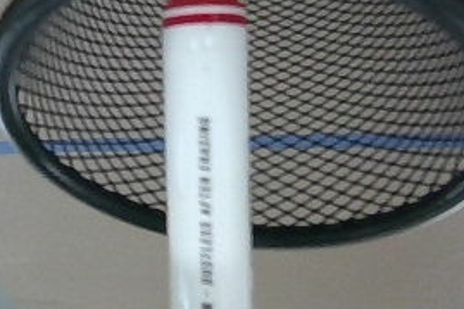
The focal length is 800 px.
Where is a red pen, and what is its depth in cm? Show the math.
Location: (211, 270)
Edge pixels: (169, 255), (250, 253)
Size in pixels = √((250 - 169)² + (255 - 253)²) = 81 px
Actual size ≈ 1.3 cm
Distance = focal length · actual size / size in pixels = 800 · 1.3 / 81 = 12.8 cm
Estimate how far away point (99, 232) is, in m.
0.418
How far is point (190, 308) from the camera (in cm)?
12.8
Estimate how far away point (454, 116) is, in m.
0.154
